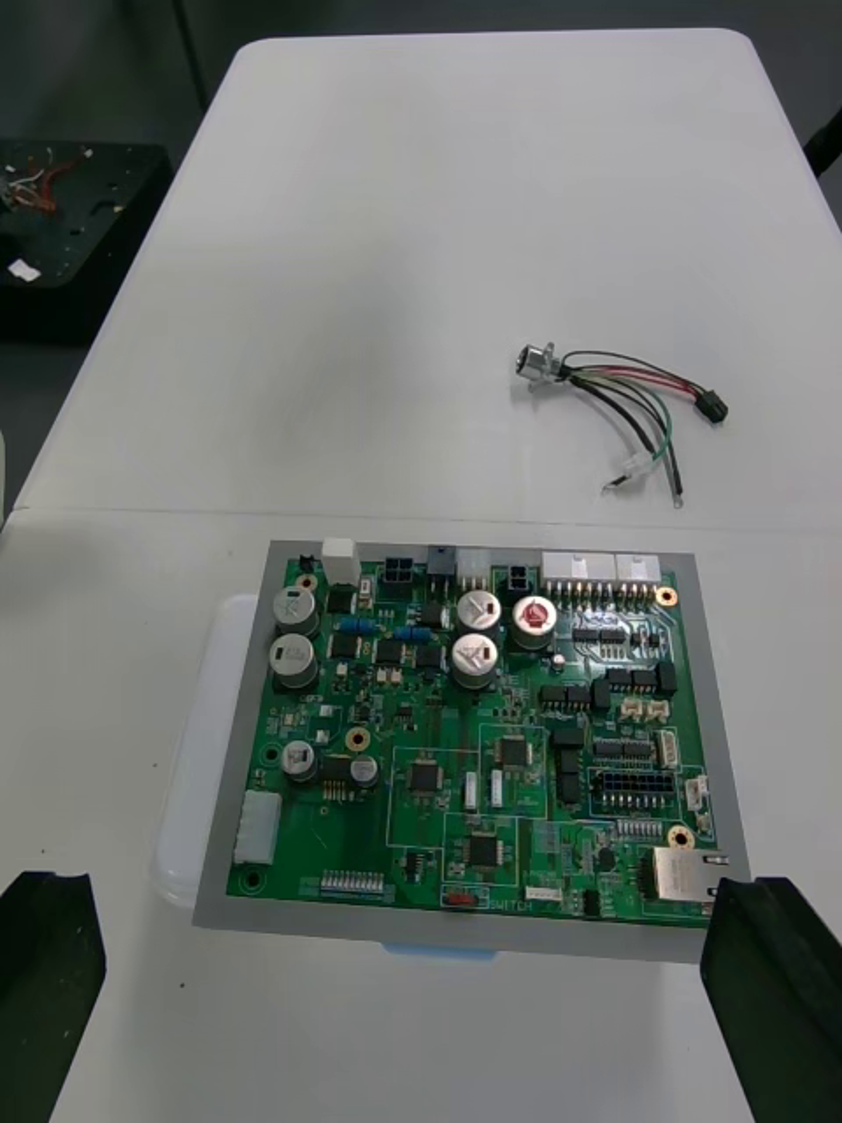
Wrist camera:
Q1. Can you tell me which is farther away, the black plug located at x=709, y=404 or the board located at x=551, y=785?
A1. The black plug.

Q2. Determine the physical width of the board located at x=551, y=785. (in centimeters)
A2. 17.2 cm.

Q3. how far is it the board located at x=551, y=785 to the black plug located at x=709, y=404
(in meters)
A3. 0.404 m.

